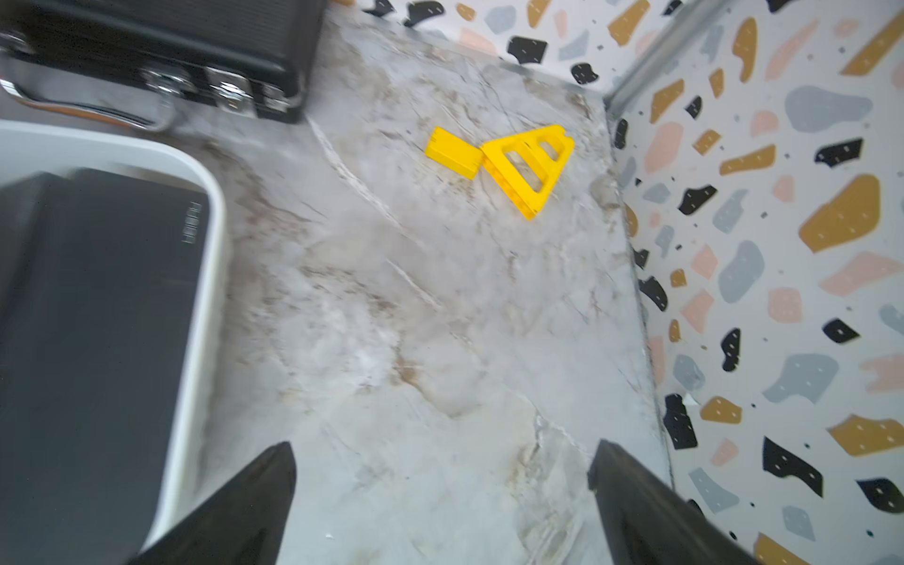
**For alignment with the black case located at (x=108, y=40), is a rightward move of the end effector required? Return a boolean.**
False

**Is the gripper going to be short of the black case located at (x=108, y=40) even after moving 50 cm in the direction it points? Return a boolean.**
False

**Which direction, up or down in its own view, must the hand go to point right at the black case located at (x=108, y=40)?**
Up

